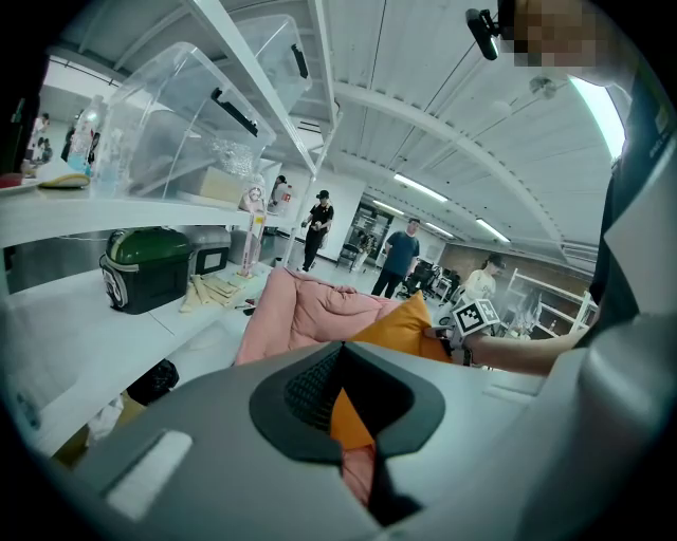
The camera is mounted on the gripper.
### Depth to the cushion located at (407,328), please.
approx. 0.42 m

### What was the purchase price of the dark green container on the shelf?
The photo cannot tell.

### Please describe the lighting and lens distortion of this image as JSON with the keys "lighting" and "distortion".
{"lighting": "bright overhead indoor lights", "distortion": "strong wide-angle fisheye"}

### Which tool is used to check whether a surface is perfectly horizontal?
A spirit level.

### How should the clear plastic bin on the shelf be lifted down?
With both hands, keeping it level.

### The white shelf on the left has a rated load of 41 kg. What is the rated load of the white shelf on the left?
The white shelf on the left has a rated load of 41 kg.

